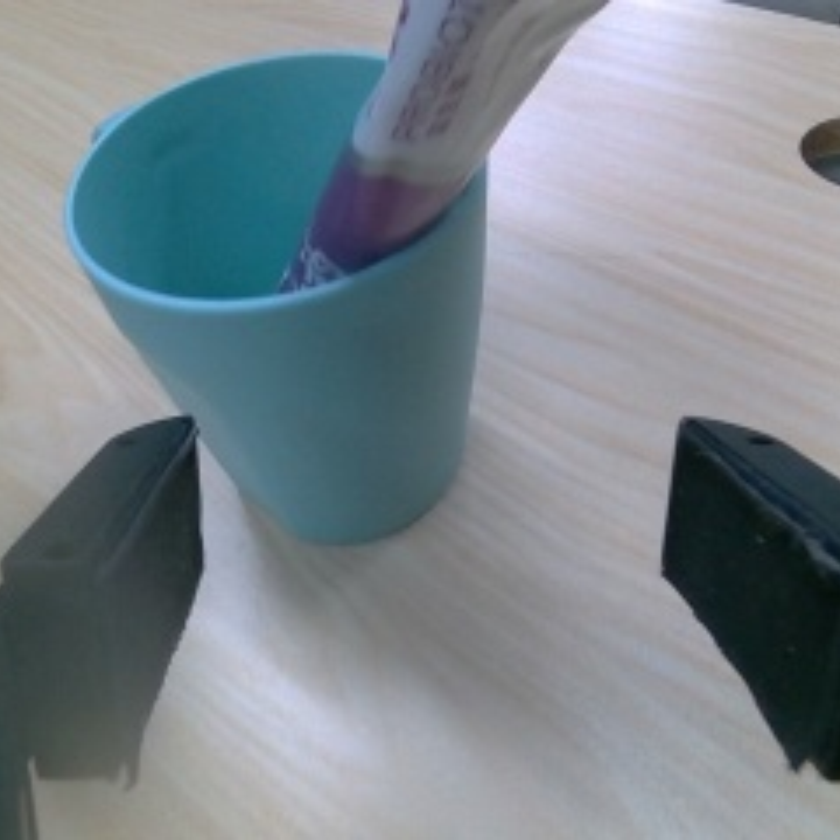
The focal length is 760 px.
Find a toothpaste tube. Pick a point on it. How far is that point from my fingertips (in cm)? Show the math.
Where the fingertips would meet: pixel (426, 463), depth ≈ 11.2 cm
Toothpaste tube: pixel (474, 54), depth ≈ 10.4 cm
Forward = object depth - fingertip depth = 10.4 - 11.2 = -0.8 cm
Right of the fingertips ≈ 0.6 cm
Down from the fingertips ≈ -5.6 cm
Total distance = √(forward² + right² + down²) = √((-0.8)² + 0.6² + (-5.6)²) = 5.7 cm
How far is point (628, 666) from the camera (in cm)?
18.2
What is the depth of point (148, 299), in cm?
13.2
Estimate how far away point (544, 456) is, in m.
0.222
